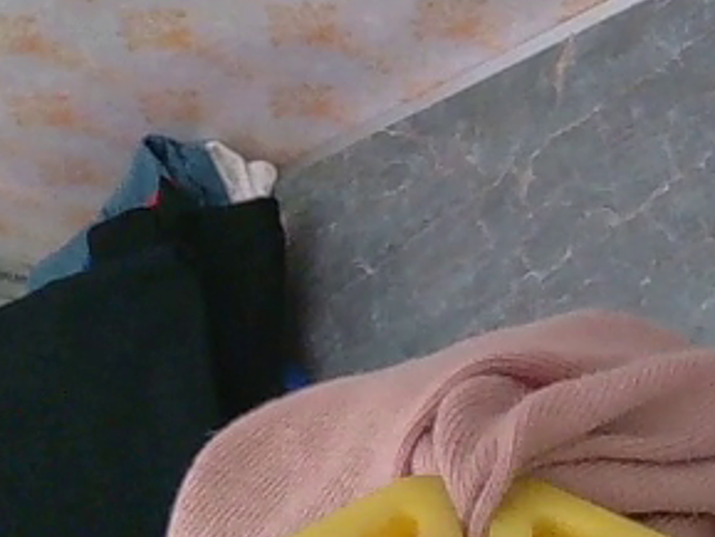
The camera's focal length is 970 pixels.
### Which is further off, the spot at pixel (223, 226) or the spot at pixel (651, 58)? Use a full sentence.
Between the spot at pixel (223, 226) and the spot at pixel (651, 58), the more distant from the lens is the spot at pixel (223, 226).

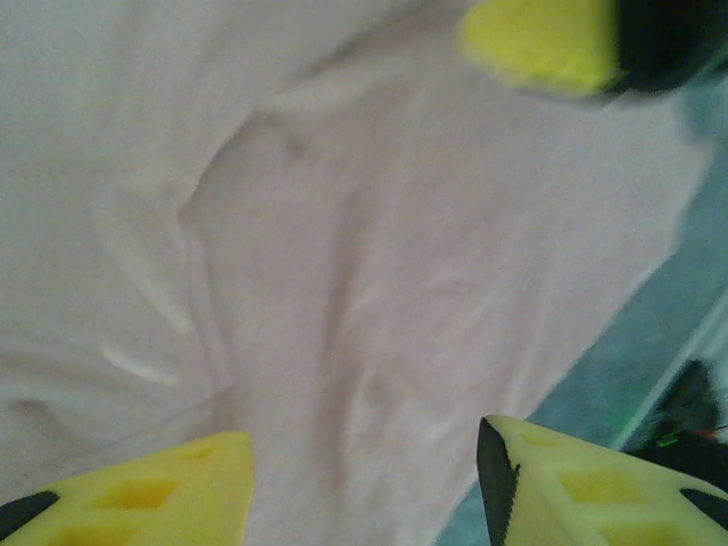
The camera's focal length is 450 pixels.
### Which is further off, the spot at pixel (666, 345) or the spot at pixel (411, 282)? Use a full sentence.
Between the spot at pixel (666, 345) and the spot at pixel (411, 282), the more distant from the lens is the spot at pixel (666, 345).

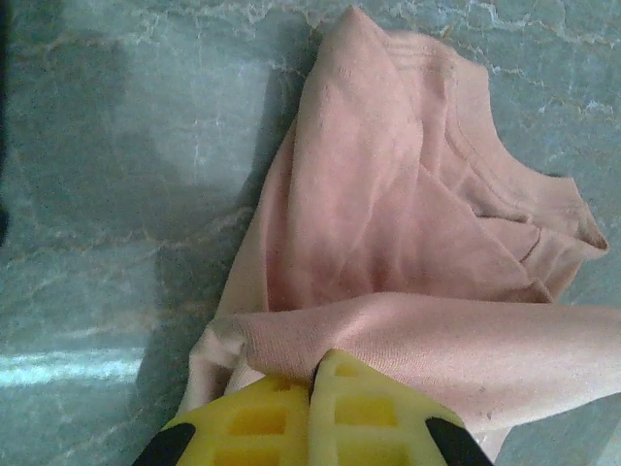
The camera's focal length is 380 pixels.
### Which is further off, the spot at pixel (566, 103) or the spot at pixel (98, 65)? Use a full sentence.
Between the spot at pixel (566, 103) and the spot at pixel (98, 65), the more distant from the lens is the spot at pixel (566, 103).

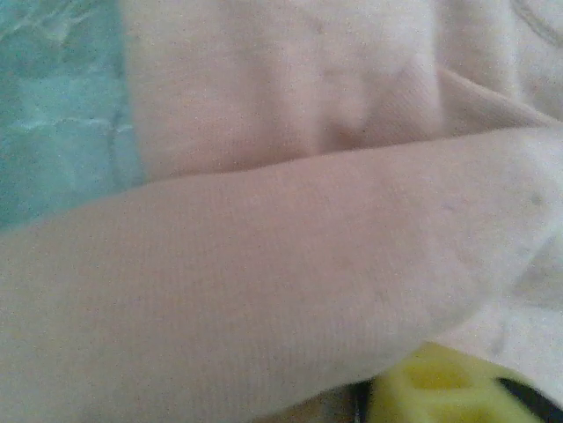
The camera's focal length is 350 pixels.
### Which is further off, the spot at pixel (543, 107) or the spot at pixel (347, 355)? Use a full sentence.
Between the spot at pixel (543, 107) and the spot at pixel (347, 355), the more distant from the lens is the spot at pixel (543, 107).

